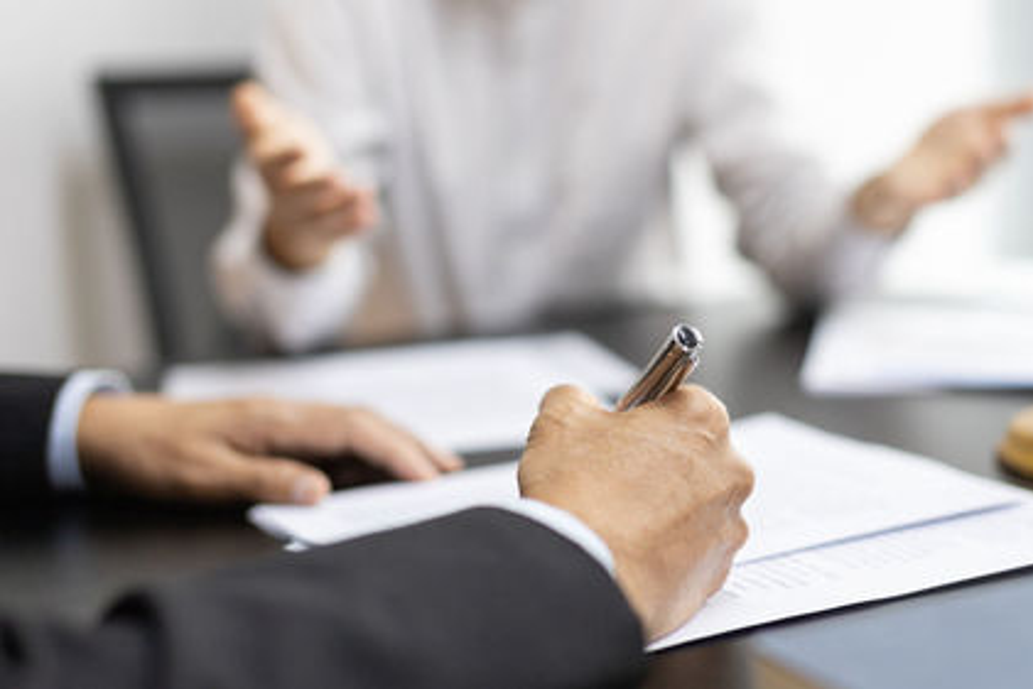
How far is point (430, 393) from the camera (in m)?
1.09
